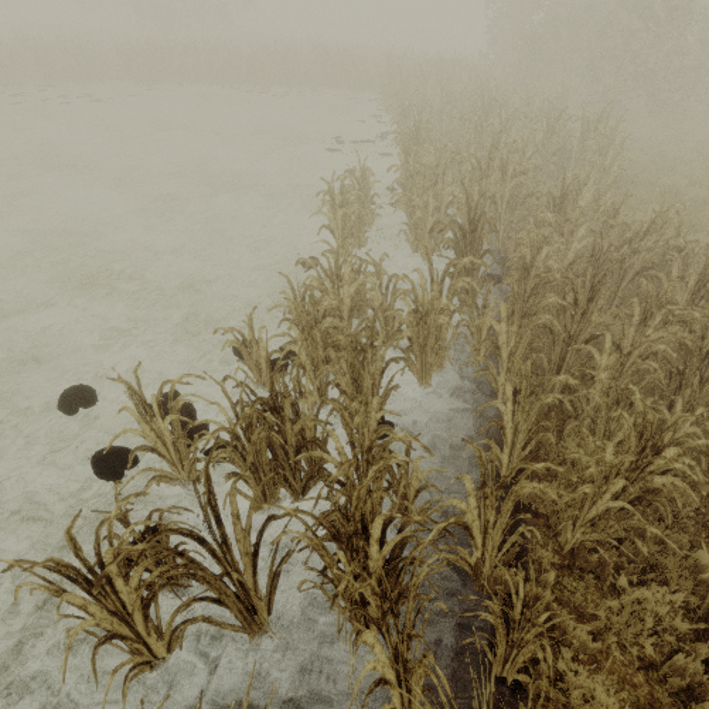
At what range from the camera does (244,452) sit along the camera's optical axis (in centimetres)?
407

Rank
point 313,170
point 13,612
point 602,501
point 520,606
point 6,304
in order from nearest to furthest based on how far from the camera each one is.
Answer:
point 520,606 → point 602,501 → point 13,612 → point 6,304 → point 313,170

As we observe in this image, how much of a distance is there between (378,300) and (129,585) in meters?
4.16

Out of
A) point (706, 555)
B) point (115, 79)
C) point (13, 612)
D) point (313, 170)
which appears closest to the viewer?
point (706, 555)

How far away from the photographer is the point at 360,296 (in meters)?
6.91

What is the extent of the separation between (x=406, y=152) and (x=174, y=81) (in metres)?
20.5

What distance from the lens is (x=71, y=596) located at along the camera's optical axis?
2759 millimetres

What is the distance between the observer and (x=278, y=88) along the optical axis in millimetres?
23555

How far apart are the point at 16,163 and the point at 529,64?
786 inches

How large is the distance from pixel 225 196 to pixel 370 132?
7813mm

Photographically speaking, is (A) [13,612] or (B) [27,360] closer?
(A) [13,612]

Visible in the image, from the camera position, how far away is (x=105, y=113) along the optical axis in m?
18.9

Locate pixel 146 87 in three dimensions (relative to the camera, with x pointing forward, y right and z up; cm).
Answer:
(2226, -1008, 1308)

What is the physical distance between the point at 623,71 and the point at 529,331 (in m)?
16.9

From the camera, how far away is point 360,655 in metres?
3.61

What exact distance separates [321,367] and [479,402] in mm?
2038

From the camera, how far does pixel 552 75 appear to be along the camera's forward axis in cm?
1932

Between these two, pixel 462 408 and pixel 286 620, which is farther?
pixel 462 408

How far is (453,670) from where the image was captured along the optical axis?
3443mm

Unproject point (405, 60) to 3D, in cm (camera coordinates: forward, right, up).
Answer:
(2112, 248, 1411)

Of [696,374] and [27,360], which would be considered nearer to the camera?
[696,374]

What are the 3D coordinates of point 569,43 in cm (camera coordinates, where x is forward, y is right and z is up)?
(1889, 943, 1363)
